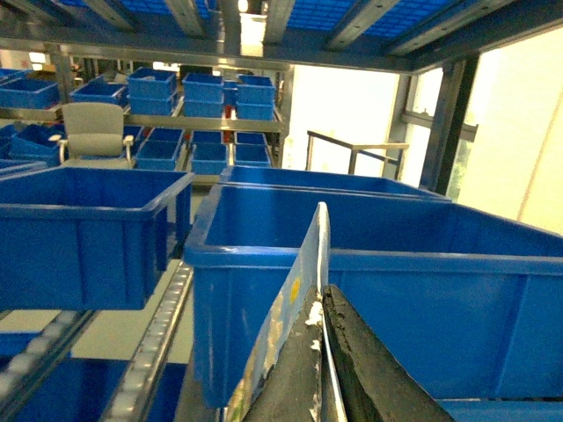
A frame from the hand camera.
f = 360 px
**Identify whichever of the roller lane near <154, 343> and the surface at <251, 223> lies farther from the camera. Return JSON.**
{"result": "surface at <251, 223>"}

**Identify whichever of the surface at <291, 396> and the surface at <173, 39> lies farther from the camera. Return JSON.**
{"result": "surface at <173, 39>"}

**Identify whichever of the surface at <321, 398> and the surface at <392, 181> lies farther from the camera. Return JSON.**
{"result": "surface at <392, 181>"}

